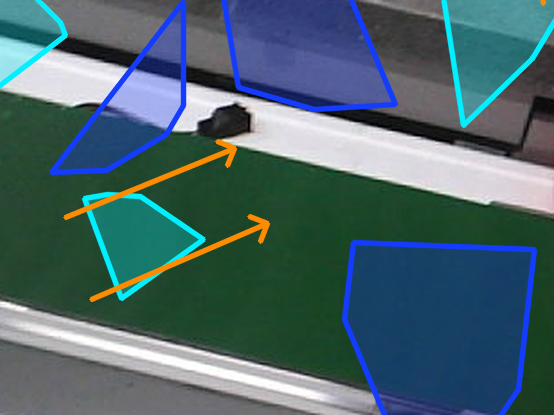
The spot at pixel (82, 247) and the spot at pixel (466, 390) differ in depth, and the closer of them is the spot at pixel (466, 390).
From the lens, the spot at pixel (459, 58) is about 59.8 centimetres away.
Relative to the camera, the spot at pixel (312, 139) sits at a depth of 63.0 centimetres.
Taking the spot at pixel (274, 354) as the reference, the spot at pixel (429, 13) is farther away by 22.7 centimetres.
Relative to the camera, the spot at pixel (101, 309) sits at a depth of 37.7 centimetres.
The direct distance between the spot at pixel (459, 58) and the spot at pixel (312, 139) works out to 11.7 centimetres.
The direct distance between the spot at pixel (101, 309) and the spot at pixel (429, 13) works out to 32.5 centimetres.
